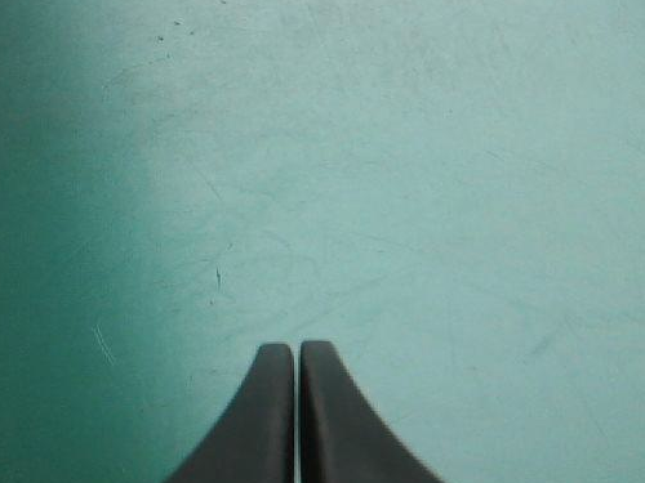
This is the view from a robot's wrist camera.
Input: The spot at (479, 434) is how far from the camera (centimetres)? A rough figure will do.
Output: 27 centimetres
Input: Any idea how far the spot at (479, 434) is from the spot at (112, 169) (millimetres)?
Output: 200 millimetres
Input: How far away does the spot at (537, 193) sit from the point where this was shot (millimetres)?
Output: 317 millimetres
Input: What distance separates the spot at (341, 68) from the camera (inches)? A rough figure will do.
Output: 13 inches
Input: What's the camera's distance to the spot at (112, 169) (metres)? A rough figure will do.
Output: 0.30 metres
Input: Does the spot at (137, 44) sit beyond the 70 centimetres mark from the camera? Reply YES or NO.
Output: NO
